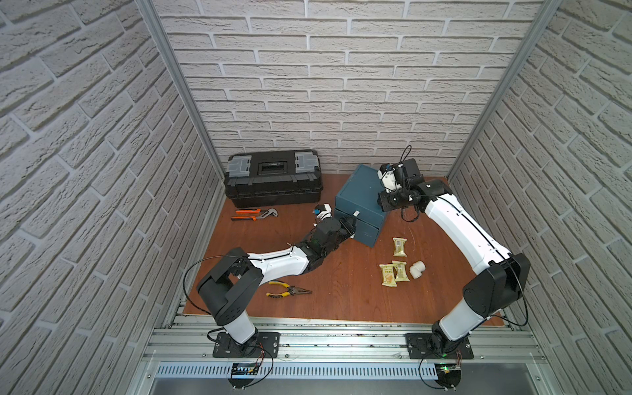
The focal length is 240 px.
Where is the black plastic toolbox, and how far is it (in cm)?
(282, 177), 98.8 cm
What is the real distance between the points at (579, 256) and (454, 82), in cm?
67.4
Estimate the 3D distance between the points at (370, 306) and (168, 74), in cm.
108.4
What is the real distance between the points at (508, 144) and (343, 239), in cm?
70.8
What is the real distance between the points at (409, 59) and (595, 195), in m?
0.66
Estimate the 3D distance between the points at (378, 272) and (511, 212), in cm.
52.6
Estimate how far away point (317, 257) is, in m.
0.66
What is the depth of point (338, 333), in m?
0.79
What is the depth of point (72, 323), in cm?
52.4
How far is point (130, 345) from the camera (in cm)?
68.8
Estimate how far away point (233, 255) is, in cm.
48.8
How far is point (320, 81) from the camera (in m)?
0.90
